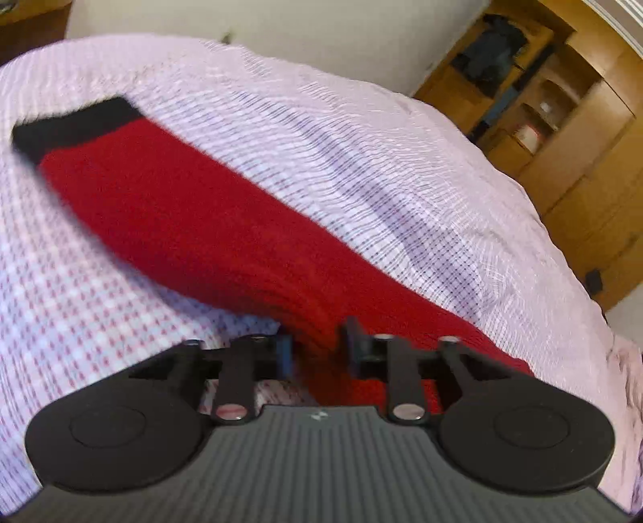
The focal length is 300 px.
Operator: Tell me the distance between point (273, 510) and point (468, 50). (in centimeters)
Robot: 320cm
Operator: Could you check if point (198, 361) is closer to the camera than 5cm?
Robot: no
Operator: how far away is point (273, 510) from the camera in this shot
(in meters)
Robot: 0.03m
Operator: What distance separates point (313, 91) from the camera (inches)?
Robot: 17in
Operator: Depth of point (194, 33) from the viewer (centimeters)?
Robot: 109cm
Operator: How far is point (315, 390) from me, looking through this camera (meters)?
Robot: 0.13m
